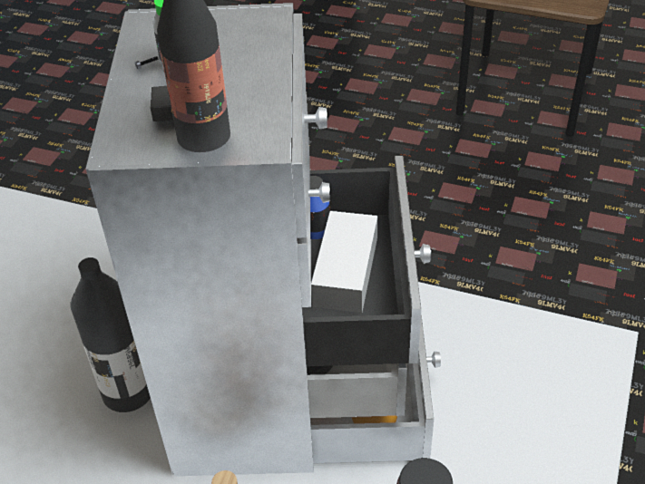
Input: Estimate how far the bottle at pixel 108,339 lies from pixel 426,430 in the physical scene. I need it in metres.
Output: 0.5 m.
Input: Which of the bottle at pixel 108,339 and pixel 267,239 is the camera farther from?
a. the bottle at pixel 108,339
b. pixel 267,239
Output: a.
Input: What is the direct line distance between pixel 134,404 and the box at pixel 345,262?
a. 0.3 m
b. 1.3 m
c. 0.5 m
d. 0.8 m
Output: c.
